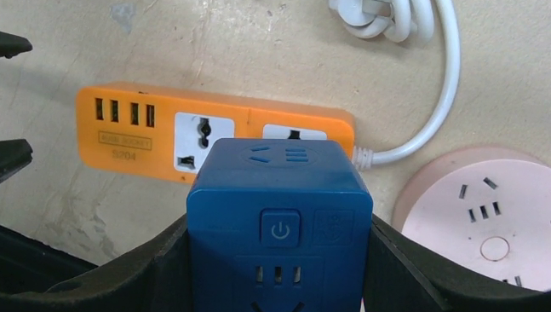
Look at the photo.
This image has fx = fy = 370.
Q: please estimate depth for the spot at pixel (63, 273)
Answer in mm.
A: 279 millimetres.
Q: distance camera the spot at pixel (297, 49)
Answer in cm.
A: 21.4 centimetres.
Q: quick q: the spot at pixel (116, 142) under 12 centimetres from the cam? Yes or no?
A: No.
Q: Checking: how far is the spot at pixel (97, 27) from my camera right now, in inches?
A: 9.1 inches.
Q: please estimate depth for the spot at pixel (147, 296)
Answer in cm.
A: 8.5 centimetres.
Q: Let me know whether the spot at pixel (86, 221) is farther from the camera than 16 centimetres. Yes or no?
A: Yes.
